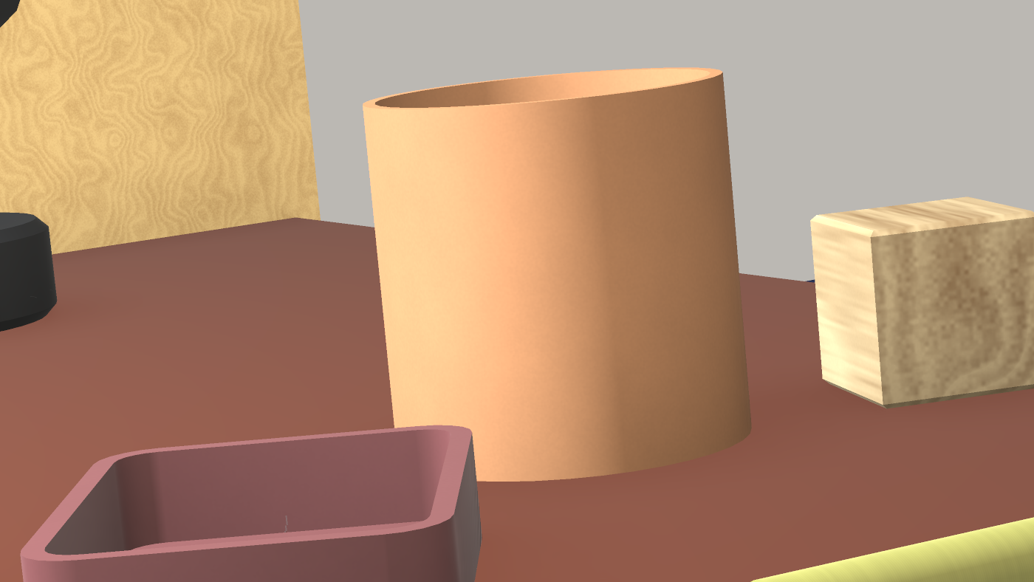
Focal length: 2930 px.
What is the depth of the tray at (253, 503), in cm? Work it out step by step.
True span ≈ 8.5 cm
Edge pixels: (60, 503), (478, 503)
Span in the image = 478 - 60 = 418 px
Depth = focal length × true span / span in the image = 2930 × 8.5 / 418 = 59.6 cm
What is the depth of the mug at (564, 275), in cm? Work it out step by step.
True span ≈ 8.6 cm
Edge pixels: (381, 292), (737, 260)
Span in the image = √((737 - 381)² + (292 - 260)²) = 357 px
Depth = focal length × true span / span in the image = 2930 × 8.6 / 357 = 70.6 cm
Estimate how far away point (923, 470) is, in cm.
66.1
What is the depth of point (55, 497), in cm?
72.1
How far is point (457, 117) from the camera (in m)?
0.679
